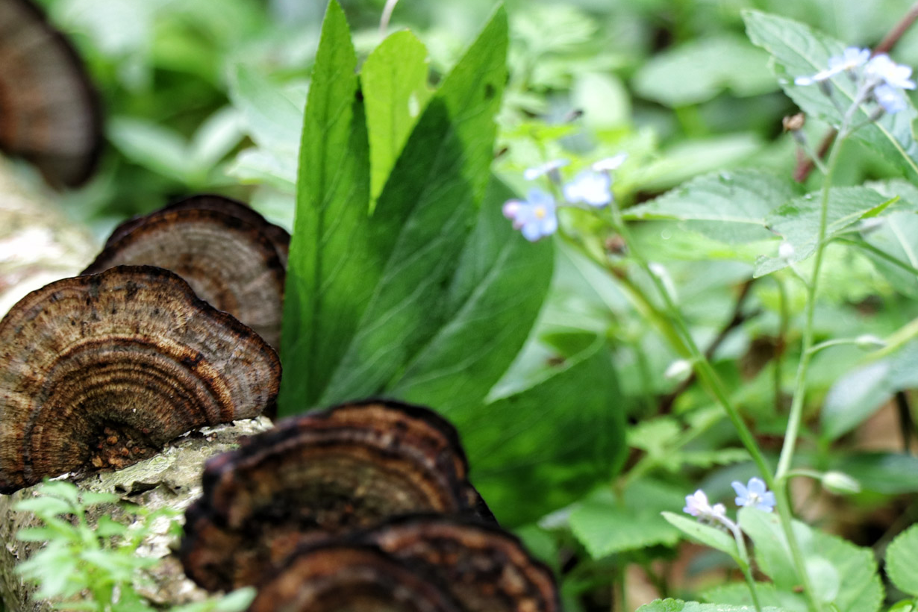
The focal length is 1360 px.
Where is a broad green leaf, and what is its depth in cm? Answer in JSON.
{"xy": [327, 222], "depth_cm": 37.0}
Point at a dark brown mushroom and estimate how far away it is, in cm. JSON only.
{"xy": [107, 377], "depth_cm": 32.2}
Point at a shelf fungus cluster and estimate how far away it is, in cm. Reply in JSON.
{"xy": [434, 607], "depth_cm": 25.9}
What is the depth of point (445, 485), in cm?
28.3
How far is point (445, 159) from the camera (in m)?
0.385
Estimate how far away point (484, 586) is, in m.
0.267
